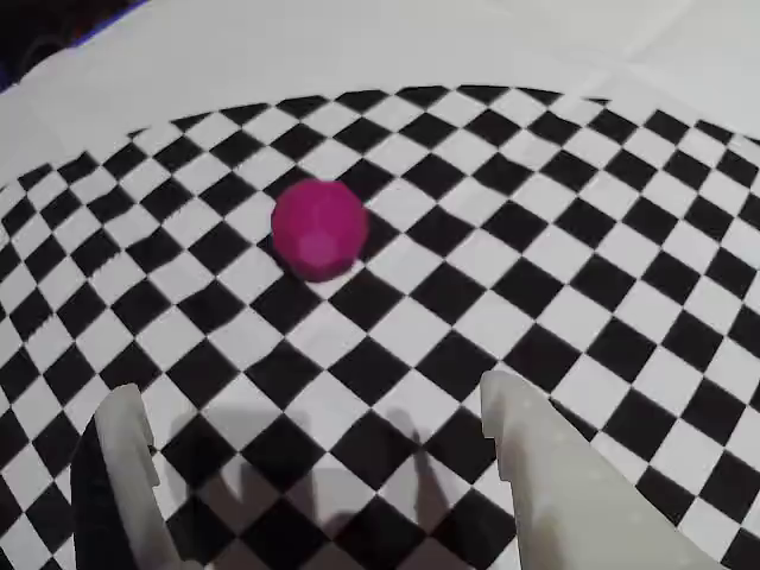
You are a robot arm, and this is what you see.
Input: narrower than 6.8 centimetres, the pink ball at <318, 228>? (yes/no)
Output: Yes
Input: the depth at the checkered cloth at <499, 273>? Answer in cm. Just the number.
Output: 23.2
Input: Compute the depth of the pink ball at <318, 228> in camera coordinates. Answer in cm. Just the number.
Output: 20.7
